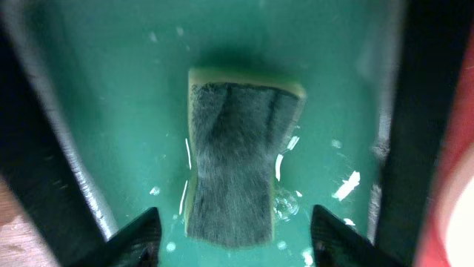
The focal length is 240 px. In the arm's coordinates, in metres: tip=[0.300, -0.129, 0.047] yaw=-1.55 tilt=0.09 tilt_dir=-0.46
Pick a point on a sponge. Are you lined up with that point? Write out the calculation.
Sponge: at (237, 148)
Going straight down, the gripper lands at: (233, 178)
Gap right in the picture ~ 0.001 m
Gap up in the picture ~ 0.017 m
Picture right, in the arm's axes = (cos(yaw), sin(yaw)) = (cos(-1.55), sin(-1.55)) = (0.021, -1.000)
Picture up, in the arm's axes = (-sin(yaw), cos(yaw)) = (1.000, 0.021)
Move = gap right * picture right + gap up * picture up = 0.001 * (0.021, -1.000) + 0.017 * (1.000, 0.021) = (0.017, -0.001) m
Target = tip + move = (0.300, -0.129) + (0.017, -0.001) = (0.317, -0.130) m
Distance to move = sqrt(0.017**2 + (-0.001)**2) = 0.017 m
Lined up (within 0.02 m)? 0.017 < 0.02, so yes
